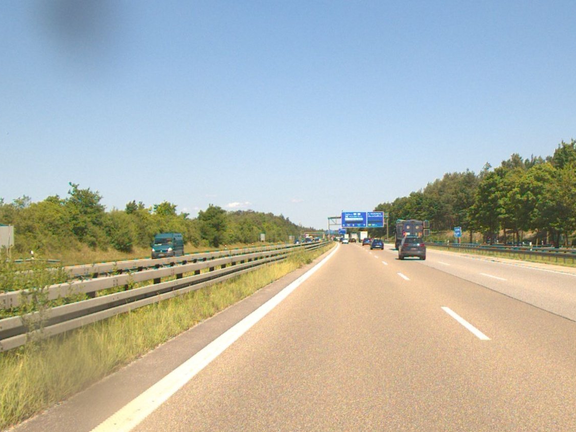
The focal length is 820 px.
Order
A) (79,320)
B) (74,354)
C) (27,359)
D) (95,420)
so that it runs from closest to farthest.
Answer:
(95,420), (27,359), (74,354), (79,320)

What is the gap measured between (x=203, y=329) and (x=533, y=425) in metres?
7.71

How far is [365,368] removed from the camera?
31.1 feet

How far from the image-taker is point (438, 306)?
18.0 m

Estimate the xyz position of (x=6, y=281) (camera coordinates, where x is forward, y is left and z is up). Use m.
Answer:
(9.71, 3.17, -0.72)

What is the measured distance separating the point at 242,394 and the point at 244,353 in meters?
2.81

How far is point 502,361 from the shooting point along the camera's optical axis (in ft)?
32.3

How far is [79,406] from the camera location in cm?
759

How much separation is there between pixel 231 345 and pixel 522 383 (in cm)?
467

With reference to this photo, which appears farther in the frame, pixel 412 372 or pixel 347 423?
pixel 412 372

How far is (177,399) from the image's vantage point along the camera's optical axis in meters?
7.71

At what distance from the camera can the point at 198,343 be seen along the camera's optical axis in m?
11.8

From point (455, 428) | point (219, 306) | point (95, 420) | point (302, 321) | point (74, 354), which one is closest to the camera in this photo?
point (455, 428)

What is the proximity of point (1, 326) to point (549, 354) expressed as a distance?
6567 mm

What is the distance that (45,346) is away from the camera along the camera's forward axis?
8.54 meters

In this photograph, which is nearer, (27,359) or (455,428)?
(455,428)

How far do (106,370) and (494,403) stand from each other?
13.9 ft

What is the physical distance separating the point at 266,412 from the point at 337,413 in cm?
62

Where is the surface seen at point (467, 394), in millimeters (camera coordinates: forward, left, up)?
(7785, -1729, -1649)

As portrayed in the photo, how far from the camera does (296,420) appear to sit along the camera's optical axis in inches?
269

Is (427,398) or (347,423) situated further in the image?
(427,398)

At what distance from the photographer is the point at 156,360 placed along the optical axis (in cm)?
1025

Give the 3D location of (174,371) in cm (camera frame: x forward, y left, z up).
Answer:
(941, 127, -167)
